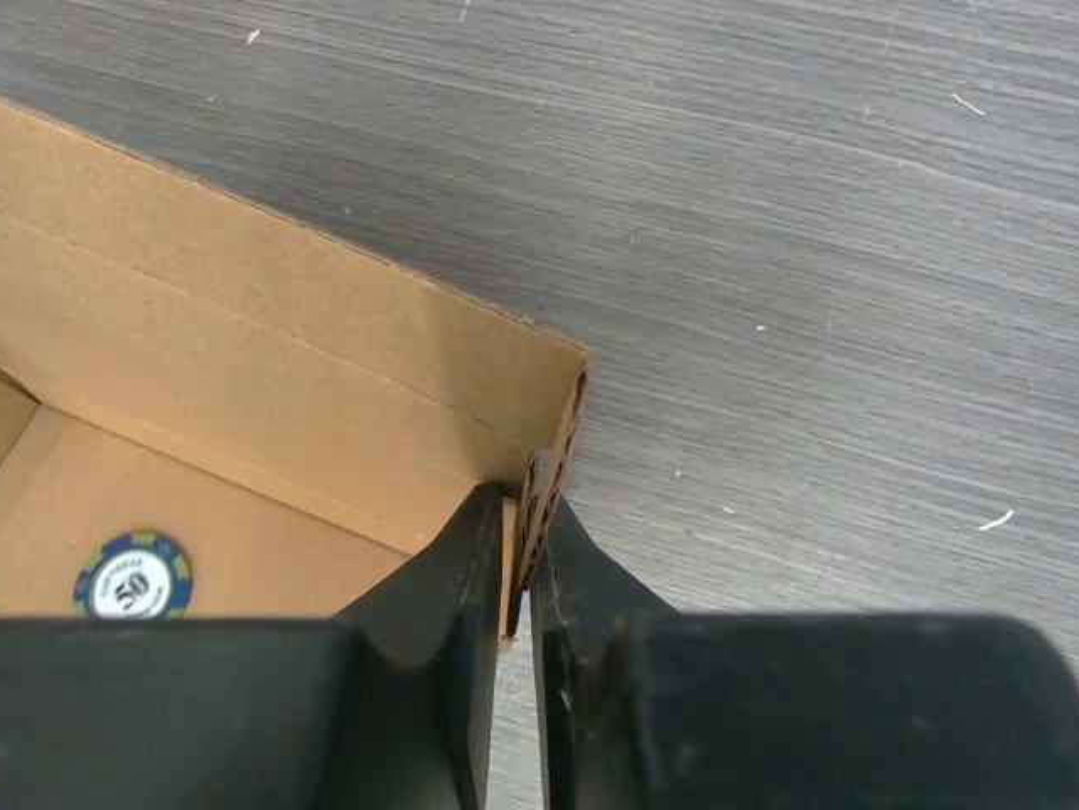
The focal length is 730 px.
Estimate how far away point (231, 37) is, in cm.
27.3
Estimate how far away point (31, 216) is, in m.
0.13
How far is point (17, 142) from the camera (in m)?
0.11
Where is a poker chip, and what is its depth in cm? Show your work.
Location: (134, 577)
Endpoints: (80, 575), (189, 575)
Size in pixels = 189 - 80 = 109 px
Physical size ≈ 4.0 cm
Distance = focal length × physical size / size in pixels = 730 × 4.0 / 109 = 26.8 cm
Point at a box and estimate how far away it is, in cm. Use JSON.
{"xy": [194, 375], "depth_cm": 17.1}
